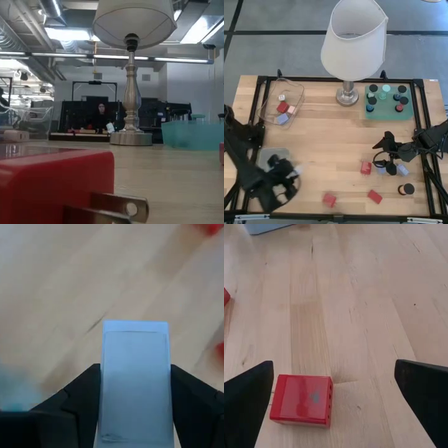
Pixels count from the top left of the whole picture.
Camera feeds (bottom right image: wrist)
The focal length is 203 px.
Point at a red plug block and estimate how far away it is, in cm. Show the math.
Position in the image: (300, 400)
Edge pixels: (299, 423), (304, 375)
Apparent size = sqrt((304 - 299)^2 + (423 - 375)^2) = 48 px
True size ≈ 4.5 cm
Depth = focal length * true size / apparent size = 203 * 4.5 / 48 = 19.0 cm
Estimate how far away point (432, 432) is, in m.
0.08
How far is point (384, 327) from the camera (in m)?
0.25
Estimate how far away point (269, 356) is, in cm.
25.9
